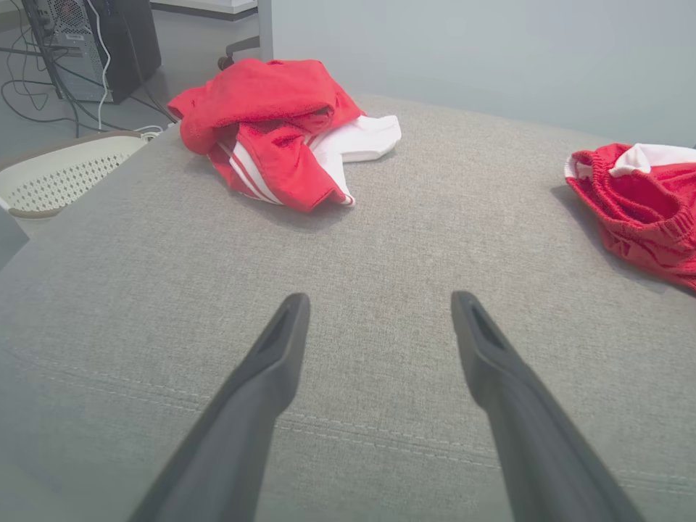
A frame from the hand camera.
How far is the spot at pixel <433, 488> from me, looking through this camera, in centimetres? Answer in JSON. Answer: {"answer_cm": 18.1}
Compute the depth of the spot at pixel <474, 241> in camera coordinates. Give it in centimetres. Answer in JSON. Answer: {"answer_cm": 25.7}
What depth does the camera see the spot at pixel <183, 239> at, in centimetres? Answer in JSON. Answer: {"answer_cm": 25.6}
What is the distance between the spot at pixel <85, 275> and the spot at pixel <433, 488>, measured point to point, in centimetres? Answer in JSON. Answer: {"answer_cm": 24.7}
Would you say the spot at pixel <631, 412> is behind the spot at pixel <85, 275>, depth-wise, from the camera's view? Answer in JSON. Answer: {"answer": false}
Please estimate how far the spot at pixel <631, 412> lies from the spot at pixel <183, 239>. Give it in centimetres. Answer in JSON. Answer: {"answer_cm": 30.3}
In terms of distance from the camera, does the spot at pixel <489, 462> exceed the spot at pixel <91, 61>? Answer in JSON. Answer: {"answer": false}
